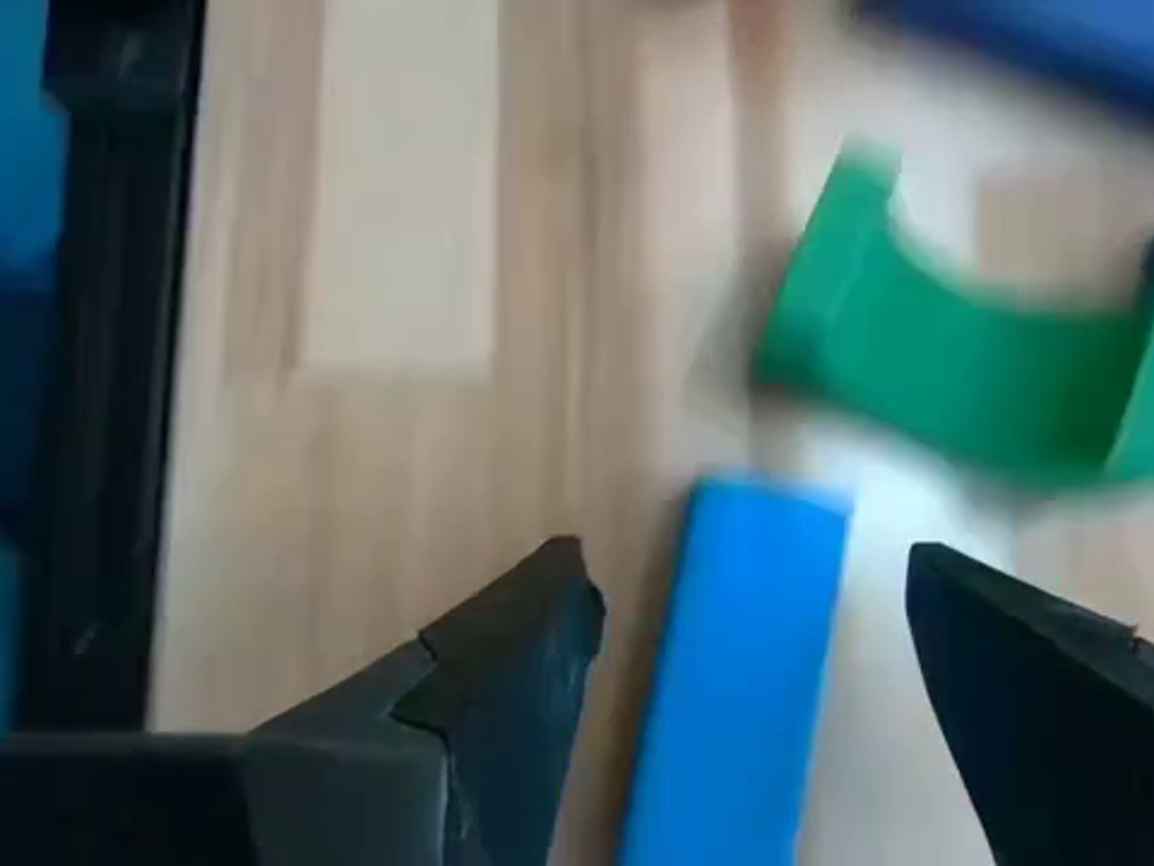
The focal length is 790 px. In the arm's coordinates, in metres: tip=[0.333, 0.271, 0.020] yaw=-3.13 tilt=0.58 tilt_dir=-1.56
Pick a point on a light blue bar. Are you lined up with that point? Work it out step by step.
Light blue bar: pixel (739, 662)
Spot straight below the gripper: (753, 573)
Offset right in the picture ≈ -0.003 m
Offset up in the picture ≈ -0.013 m
Picture right, in the arm's axes = (cos(yaw), sin(yaw)) = (cos(-3.13), sin(-3.13)) = (-1.000, -0.012)
Picture up, in the arm's axes = (-sin(yaw), cos(yaw)) = (0.012, -1.000)
Move = offset right * picture right + offset up * picture up = -0.003 * (-1.000, -0.012) + (-0.013) * (0.012, -1.000) = (0.003, 0.013) m
New position = tip + move = (0.333, 0.271) + (0.003, 0.013) = (0.336, 0.284) m
Length of the move = sqrt(0.003^2 + 0.013^2) = 0.013 m
Lined up (within 0.02 m)? 0.013 < 0.02, so yes
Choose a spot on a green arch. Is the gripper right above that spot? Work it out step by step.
Green arch: pixel (974, 362)
Spot straight below the gripper: (753, 573)
Offset right in the picture ≈ 0.035 m
Offset up in the picture ≈ 0.034 m
Picture right, in the arm's axes = (cos(yaw), sin(yaw)) = (cos(-3.13), sin(-3.13)) = (-1.000, -0.012)
Picture up, in the arm's axes = (-sin(yaw), cos(yaw)) = (0.012, -1.000)
Move = offset right * picture right + offset up * picture up = 0.035 * (-1.000, -0.012) + 0.034 * (0.012, -1.000) = (-0.035, -0.034) m
New position = tip + move = (0.333, 0.271) + (-0.035, -0.034) = (0.298, 0.237) m
Length of the move = sqrt((-0.035)^2 + (-0.034)^2) = 0.049 m
Lined up (within 0.02 m)? 0.049 >= 0.02, so no
